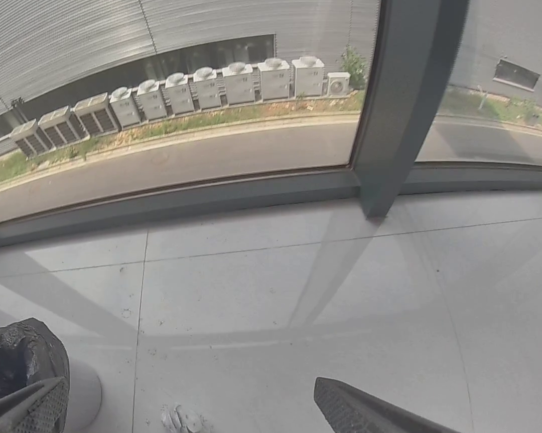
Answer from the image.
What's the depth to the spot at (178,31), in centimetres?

42.5 centimetres.

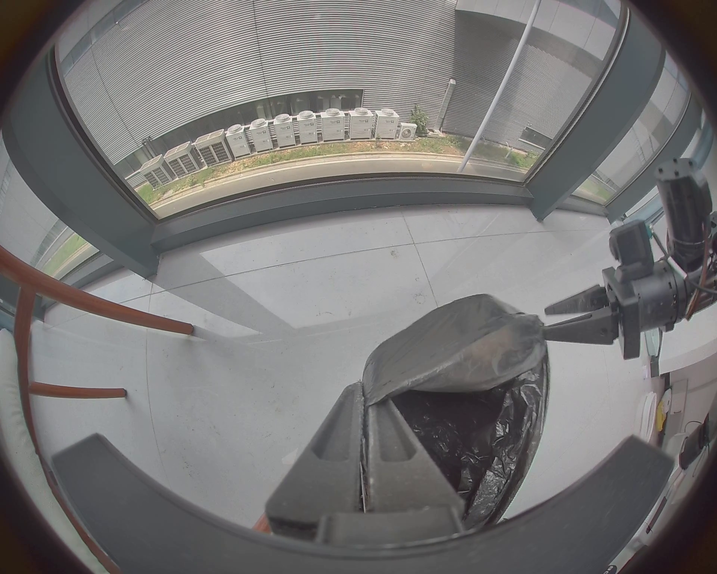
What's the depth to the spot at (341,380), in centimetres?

37.4 centimetres.

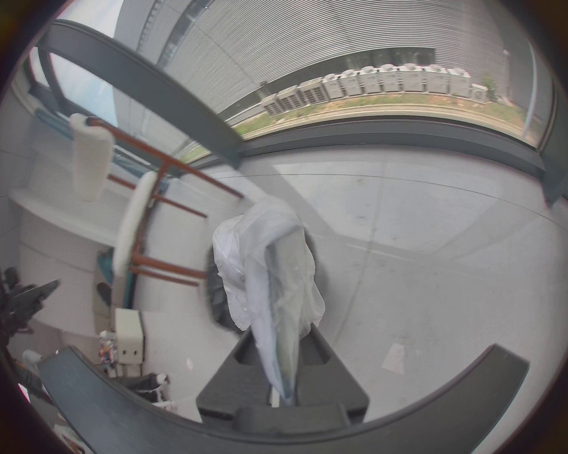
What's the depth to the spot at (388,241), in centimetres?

34.1 centimetres.

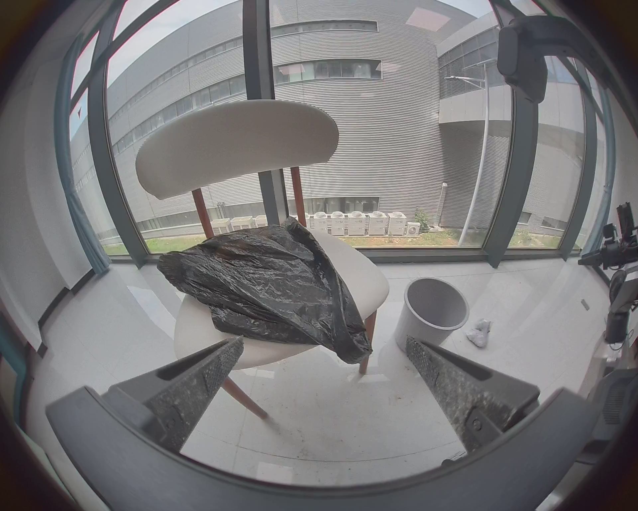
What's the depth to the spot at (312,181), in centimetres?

84.3 centimetres.

